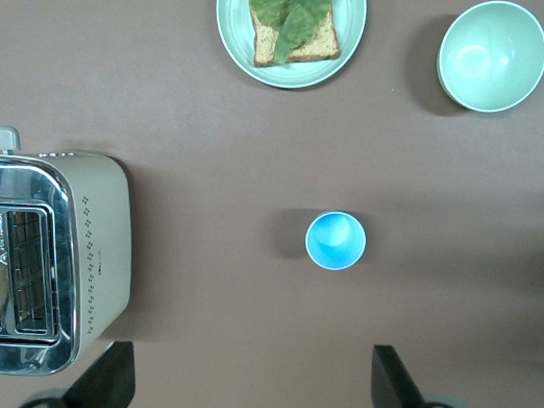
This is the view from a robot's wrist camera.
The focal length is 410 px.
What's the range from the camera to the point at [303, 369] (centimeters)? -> I'd estimate 63.8 cm.
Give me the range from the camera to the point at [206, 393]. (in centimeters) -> It's roughly 65.1 cm from the lens.
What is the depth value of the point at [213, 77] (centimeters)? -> The depth is 57.7 cm.
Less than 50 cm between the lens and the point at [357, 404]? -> no
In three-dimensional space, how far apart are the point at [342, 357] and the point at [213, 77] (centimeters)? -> 46.8 cm
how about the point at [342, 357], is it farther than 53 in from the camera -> no
